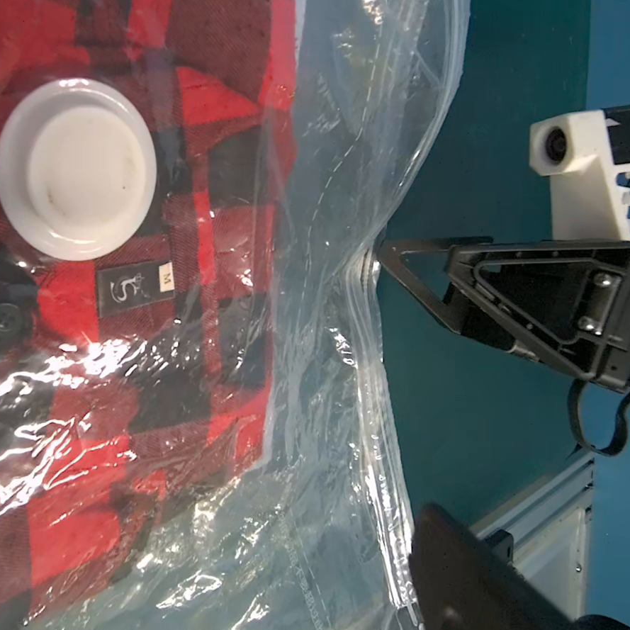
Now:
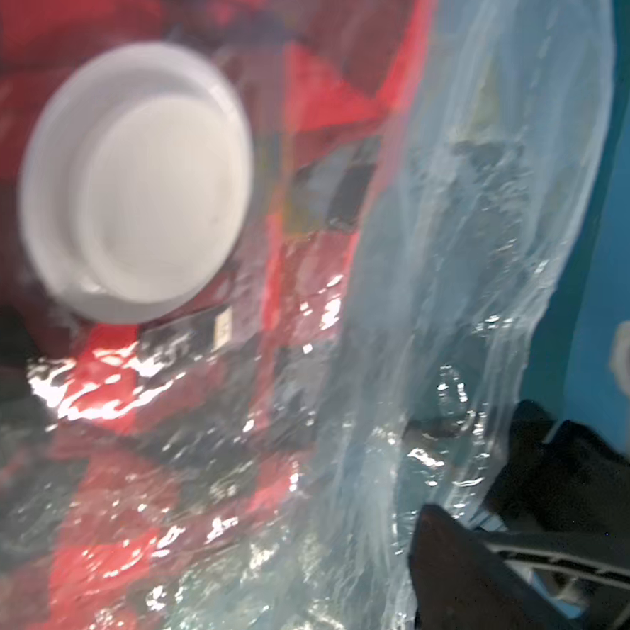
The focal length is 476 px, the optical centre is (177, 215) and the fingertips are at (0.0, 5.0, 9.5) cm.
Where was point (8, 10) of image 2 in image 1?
out of view
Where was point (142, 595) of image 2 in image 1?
[121, 488]
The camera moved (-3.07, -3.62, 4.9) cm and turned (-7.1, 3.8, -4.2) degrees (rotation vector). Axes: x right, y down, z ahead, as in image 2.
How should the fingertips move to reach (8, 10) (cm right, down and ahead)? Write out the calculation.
In image 1: out of view, so can't triangulate
Estimated depth ≈ 7.7 cm
Right of the camera ≈ -2.8 cm
Down from the camera ≈ -3.1 cm
Offset = (right, down, depth) − fingertips = (-2.8, -3.1, 7.7) − (0.0, 5.0, 9.5) = (-2.8, -8.1, -1.8) cm
Would the fingertips close on that exact spot? no
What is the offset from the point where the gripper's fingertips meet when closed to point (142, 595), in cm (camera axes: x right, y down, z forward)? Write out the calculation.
In image 1: (121, 488)
Lens distortion: small
Without the rotation = (121, 488) rotated by (7.1, -3.8, 4.2) degrees = (76, 411)
Parallax in y = 411 − 595 = -184 px
Pixels from centre = 411 − 215 = 196 px
Depth = (focal length × move down − pixels from centre × move ahead) ÷ parallax = (476 × (-3.62) − 196 × 4.9) ÷ (-184) = (-1723.12 − 960.4) ÷ (-184) = -2683.52 ÷ (-184) = 14.6 cm
Right of the camera ≈ -1.1 cm
Down from the camera ≈ 10.9 cm
Offset = (right, down, depth) − fingertips = (-1.1, 10.9, 14.6) − (0.0, 5.0, 9.5) = (-1.1, 5.9, 5.1) cm
Would the fingertips close on that exact spot? no
